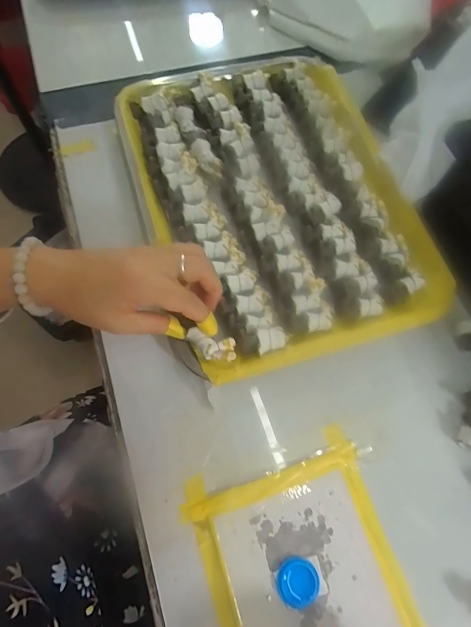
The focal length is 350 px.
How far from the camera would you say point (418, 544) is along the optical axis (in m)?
0.27

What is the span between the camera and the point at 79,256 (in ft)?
0.82

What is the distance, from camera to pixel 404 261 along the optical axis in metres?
0.33

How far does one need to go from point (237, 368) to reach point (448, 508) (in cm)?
20.0

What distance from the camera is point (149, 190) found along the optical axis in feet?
1.14

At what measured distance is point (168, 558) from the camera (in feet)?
0.84

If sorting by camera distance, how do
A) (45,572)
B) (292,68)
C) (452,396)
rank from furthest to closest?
(292,68) → (452,396) → (45,572)

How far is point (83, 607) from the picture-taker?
0.826 feet

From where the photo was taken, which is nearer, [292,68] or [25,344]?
[292,68]

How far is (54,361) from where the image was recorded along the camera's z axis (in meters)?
1.12

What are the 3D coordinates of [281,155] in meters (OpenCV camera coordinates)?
(0.048, -0.163, 0.361)

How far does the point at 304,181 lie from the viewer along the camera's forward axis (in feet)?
1.16

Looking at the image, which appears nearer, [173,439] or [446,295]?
[173,439]

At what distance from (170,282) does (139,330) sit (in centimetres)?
4.9

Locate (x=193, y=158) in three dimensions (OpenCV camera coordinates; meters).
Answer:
(-0.043, -0.159, 0.359)

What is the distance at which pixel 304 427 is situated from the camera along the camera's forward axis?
29.0 cm

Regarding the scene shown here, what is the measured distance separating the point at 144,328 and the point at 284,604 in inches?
8.74

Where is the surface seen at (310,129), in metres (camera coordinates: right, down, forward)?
(0.081, -0.199, 0.378)

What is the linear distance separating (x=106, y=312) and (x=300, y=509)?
0.21m

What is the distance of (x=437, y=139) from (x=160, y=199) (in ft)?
0.83

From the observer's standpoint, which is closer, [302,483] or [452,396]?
[302,483]

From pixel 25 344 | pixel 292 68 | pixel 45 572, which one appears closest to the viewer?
pixel 45 572

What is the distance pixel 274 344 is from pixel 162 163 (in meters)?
0.21
